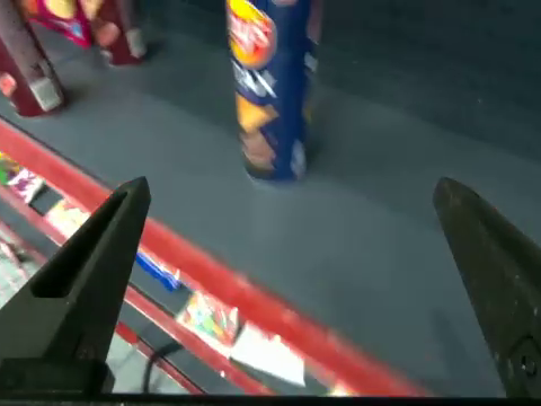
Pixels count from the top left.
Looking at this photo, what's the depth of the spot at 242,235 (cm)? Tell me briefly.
The spot at 242,235 sits about 34cm away.
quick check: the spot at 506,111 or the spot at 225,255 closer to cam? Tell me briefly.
The spot at 225,255, I think.
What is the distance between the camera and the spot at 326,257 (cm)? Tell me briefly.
Somewhere near 33cm.
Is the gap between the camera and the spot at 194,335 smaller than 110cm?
yes
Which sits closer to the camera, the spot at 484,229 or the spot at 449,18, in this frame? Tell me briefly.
That would be the spot at 484,229.
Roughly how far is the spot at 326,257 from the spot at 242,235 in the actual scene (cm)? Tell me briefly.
Around 8cm.
